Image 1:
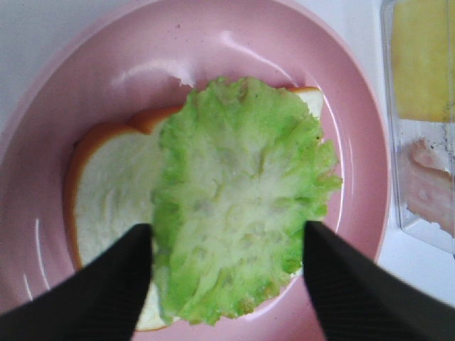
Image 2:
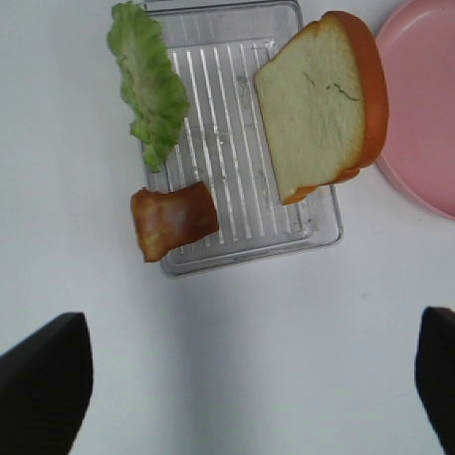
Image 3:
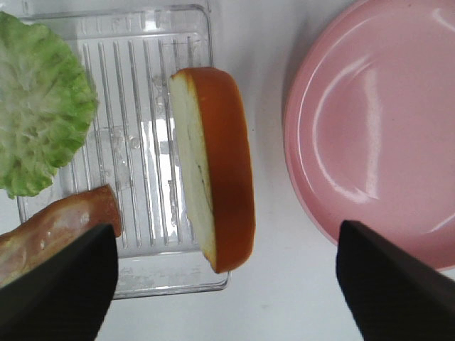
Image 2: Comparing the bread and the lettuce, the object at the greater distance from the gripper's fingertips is the lettuce.
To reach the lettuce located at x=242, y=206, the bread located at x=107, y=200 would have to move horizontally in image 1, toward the right.
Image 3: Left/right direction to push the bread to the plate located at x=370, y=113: right.
